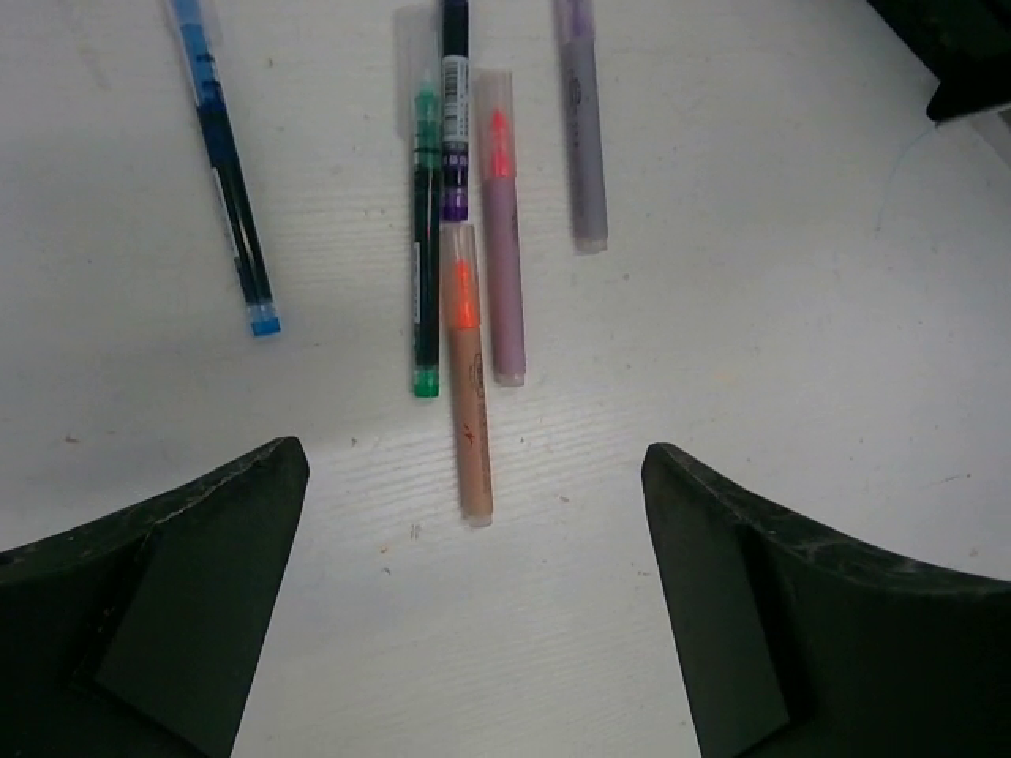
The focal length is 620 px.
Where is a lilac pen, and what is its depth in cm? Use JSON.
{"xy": [496, 138], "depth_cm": 23.7}
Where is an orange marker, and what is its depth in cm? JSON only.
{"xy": [462, 292], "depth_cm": 23.8}
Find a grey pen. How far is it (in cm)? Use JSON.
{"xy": [588, 236], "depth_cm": 25.1}
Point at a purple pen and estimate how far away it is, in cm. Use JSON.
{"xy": [451, 165], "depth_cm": 22.9}
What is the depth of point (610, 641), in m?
0.286
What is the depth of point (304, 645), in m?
0.242
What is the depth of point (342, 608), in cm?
24.5
